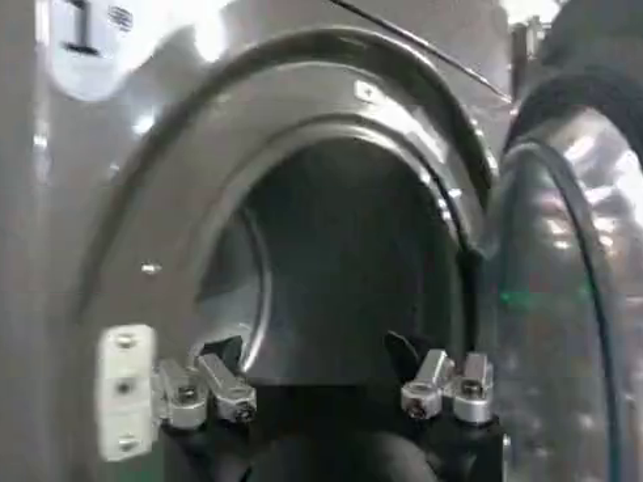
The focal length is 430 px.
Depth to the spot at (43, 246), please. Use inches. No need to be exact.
9
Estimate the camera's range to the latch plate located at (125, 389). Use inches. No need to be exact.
10
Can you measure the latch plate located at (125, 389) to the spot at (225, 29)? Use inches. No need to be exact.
10
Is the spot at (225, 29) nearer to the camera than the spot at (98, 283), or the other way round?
spot at (98, 283)
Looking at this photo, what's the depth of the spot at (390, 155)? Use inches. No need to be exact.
18
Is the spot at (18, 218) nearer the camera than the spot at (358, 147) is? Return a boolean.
true
